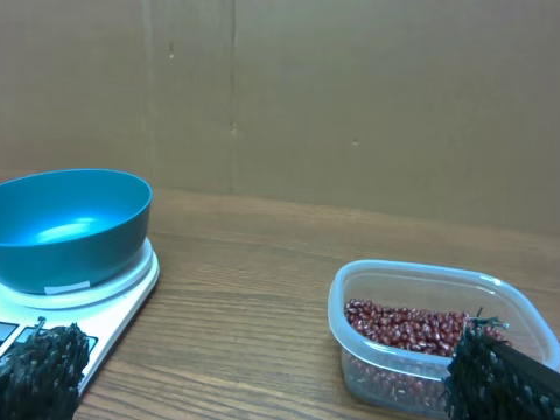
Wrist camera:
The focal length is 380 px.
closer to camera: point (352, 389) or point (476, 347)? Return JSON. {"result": "point (476, 347)"}
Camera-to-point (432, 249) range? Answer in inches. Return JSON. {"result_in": 20.6}
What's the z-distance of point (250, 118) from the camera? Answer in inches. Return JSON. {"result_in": 23.6}
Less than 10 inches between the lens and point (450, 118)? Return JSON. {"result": false}
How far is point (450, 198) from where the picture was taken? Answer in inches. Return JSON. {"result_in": 23.5}
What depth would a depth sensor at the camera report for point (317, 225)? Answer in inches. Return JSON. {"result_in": 22.3}
